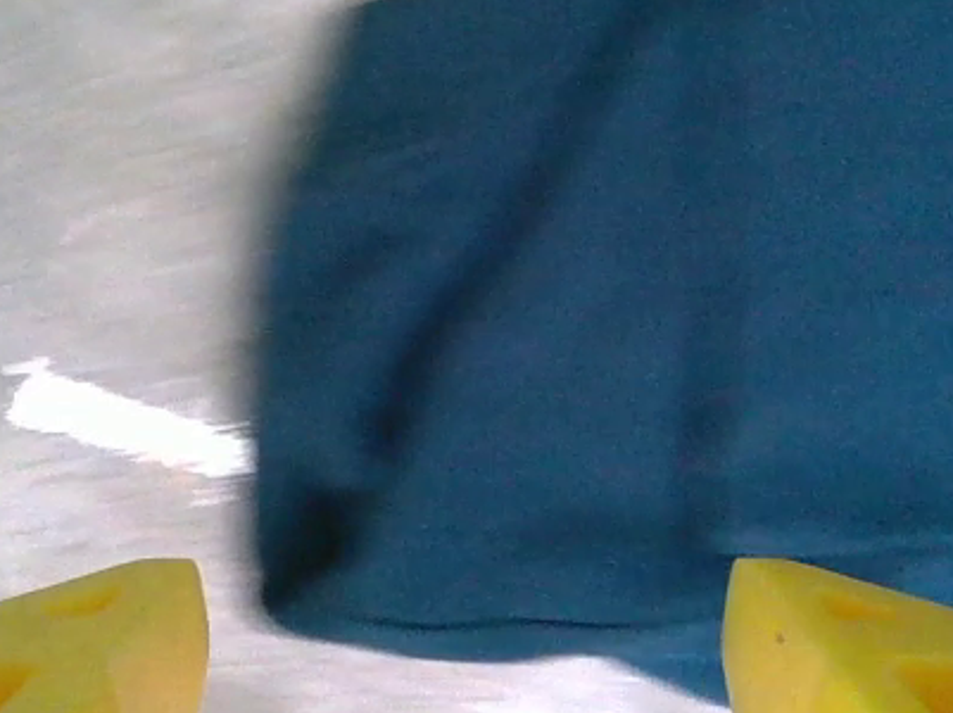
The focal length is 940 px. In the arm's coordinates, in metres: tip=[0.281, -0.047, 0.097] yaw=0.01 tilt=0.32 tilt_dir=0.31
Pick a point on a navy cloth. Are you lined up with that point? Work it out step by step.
Navy cloth: at (749, 217)
Where the gripper would land: (320, 295)
Gap right in the picture: about 0.084 m
Gap up in the picture: about 0.009 m
Picture right, in the arm's axes = (cos(yaw), sin(yaw)) = (cos(0.01), sin(0.01)) = (1.000, 0.010)
Picture up, in the arm's axes = (-sin(yaw), cos(yaw)) = (-0.010, 1.000)
Move = gap right * picture right + gap up * picture up = 0.084 * (1.000, 0.010) + 0.009 * (-0.010, 1.000) = (0.084, 0.010) m
Target = tip + move = (0.281, -0.047) + (0.084, 0.010) = (0.365, -0.037) m
Length of the move = sqrt(0.084^2 + 0.010^2) = 0.085 m
Lined up (within 0.02 m)? 0.085 >= 0.02, so no
